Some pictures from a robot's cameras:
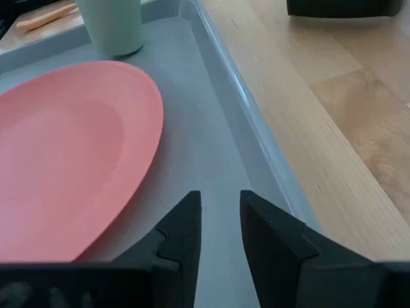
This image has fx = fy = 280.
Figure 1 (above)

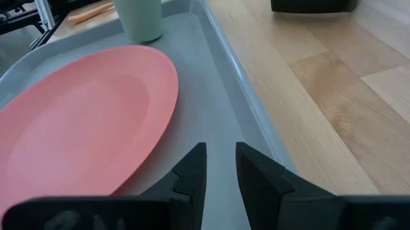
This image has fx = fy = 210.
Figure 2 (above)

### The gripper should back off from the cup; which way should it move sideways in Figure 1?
right

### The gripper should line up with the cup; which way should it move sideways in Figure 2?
left

